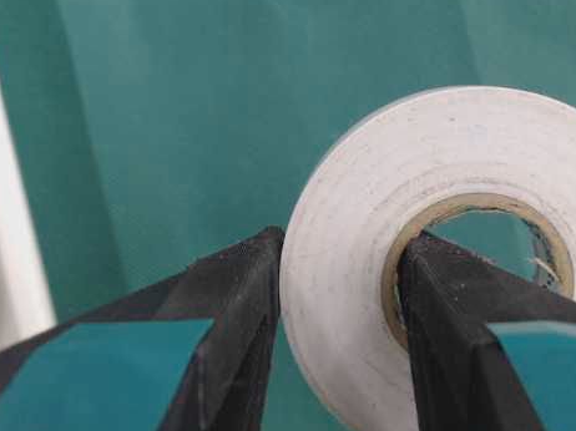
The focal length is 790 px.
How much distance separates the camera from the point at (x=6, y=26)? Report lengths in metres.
From the lens, the point at (x=6, y=26) is about 0.281 meters away.
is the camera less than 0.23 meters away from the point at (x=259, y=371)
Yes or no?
yes
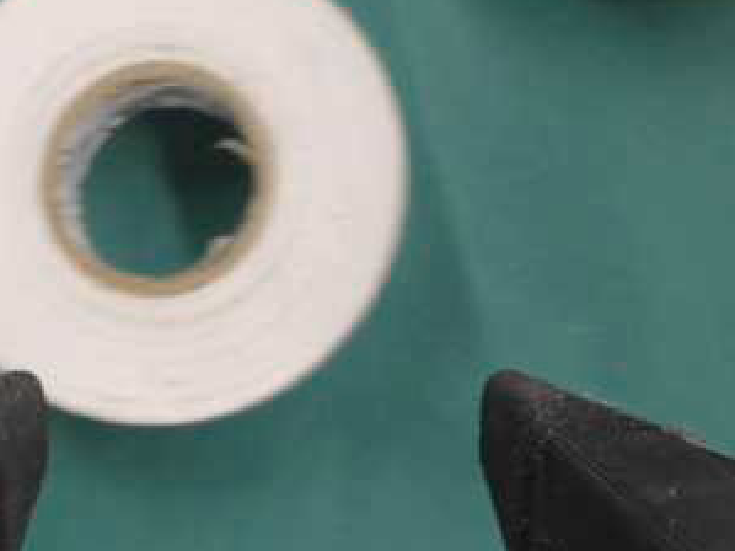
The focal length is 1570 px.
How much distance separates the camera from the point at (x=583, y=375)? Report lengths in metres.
From the lens, the point at (x=583, y=375) is about 0.258 meters away.
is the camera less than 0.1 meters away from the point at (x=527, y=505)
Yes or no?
no
